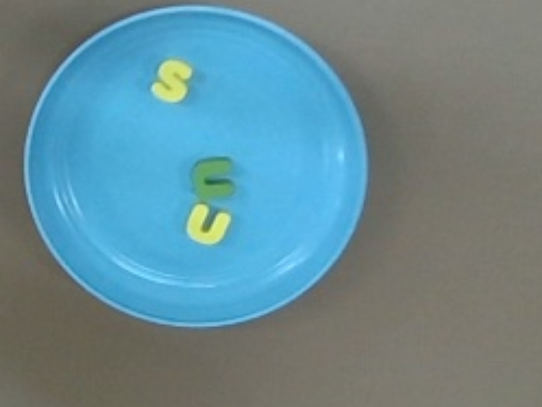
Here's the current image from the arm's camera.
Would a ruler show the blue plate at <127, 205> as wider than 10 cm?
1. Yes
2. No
1
